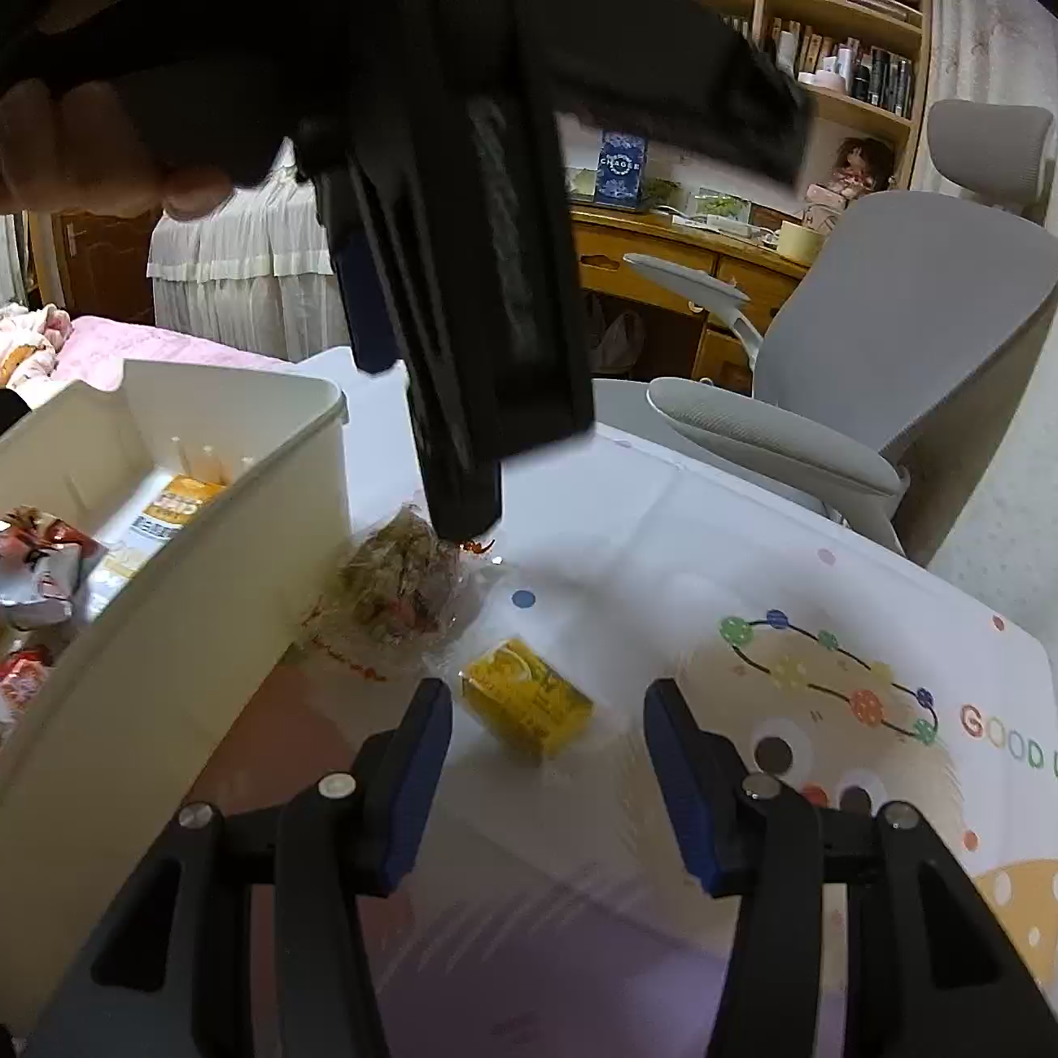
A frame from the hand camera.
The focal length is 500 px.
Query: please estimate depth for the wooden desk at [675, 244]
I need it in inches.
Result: 32.3 in
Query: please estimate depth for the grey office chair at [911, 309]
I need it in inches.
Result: 15.7 in
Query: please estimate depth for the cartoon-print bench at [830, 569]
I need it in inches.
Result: 10.0 in
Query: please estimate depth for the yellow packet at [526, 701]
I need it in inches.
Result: 6.5 in
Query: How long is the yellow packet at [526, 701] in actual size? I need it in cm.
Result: 4.5 cm
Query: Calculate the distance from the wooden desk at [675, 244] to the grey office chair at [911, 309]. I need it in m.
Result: 0.567 m
